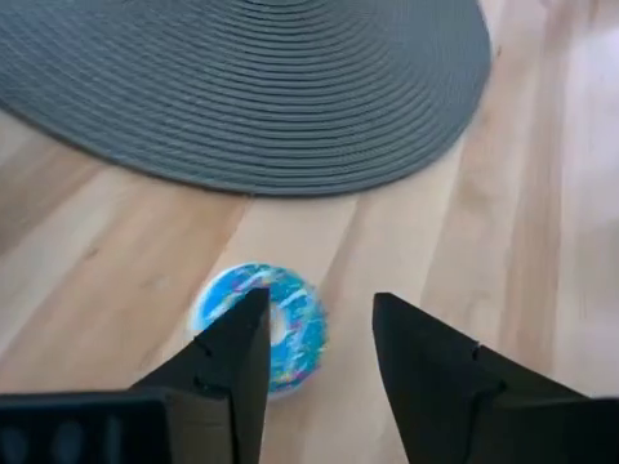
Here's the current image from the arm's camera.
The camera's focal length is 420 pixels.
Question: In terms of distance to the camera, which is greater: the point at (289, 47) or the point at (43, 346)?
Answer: point at (289, 47)

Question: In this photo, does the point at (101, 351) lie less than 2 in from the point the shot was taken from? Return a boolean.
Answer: False

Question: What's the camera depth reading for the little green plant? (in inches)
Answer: Not in the image.

